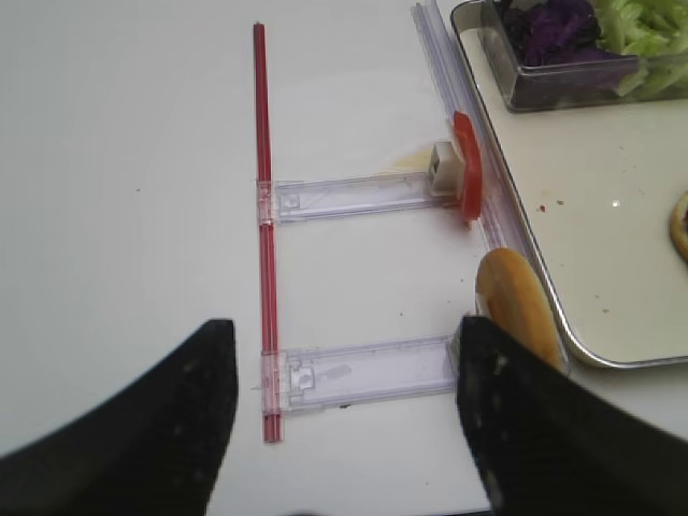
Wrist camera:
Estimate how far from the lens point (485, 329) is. 4.3 inches
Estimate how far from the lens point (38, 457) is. 2.6 inches
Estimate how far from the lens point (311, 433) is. 12.5 inches
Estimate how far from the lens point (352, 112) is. 18.3 inches
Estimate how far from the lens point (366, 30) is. 20.7 inches
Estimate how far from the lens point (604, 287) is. 14.4 inches
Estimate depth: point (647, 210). 15.7 inches
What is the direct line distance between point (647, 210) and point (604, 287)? 3.2 inches
